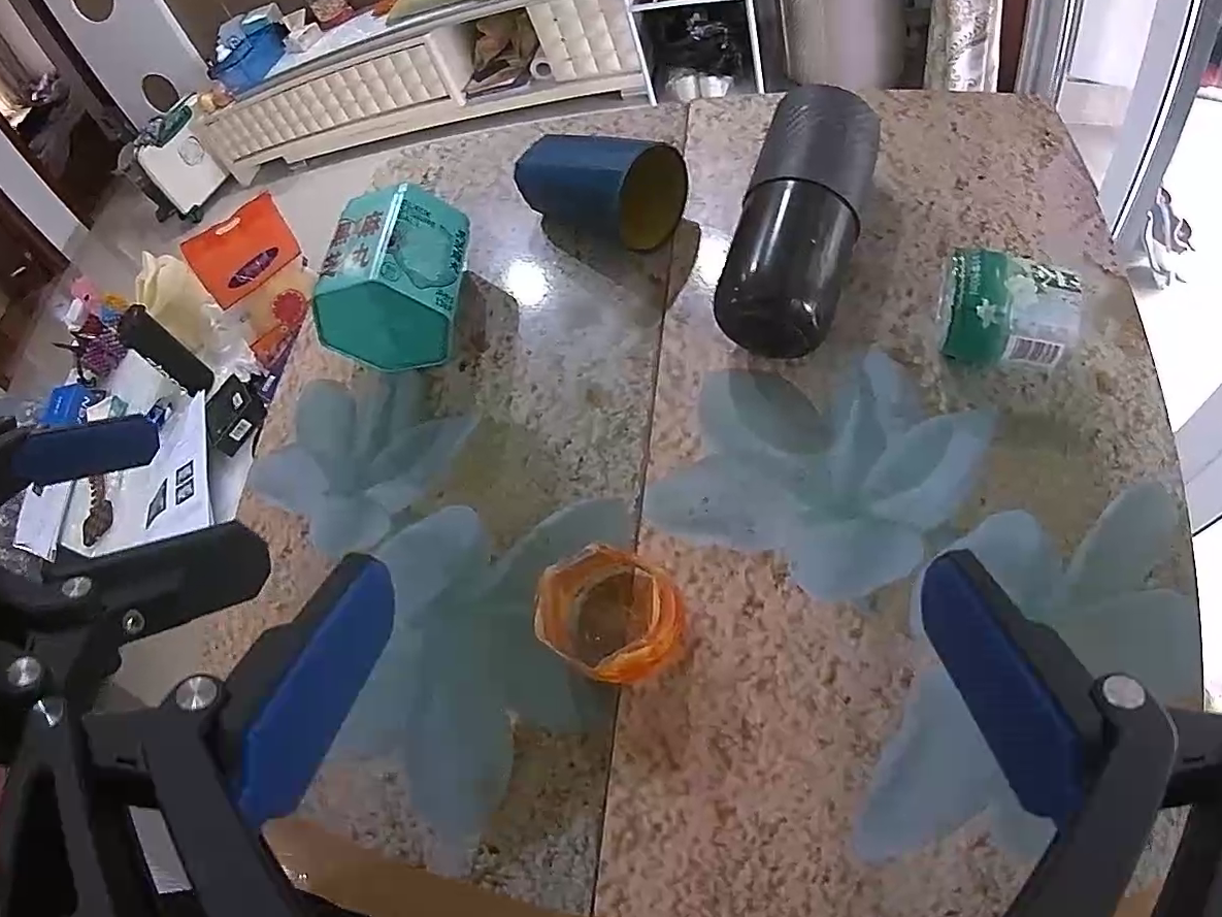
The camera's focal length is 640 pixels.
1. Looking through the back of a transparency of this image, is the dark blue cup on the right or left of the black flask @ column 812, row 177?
right
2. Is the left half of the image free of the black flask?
yes
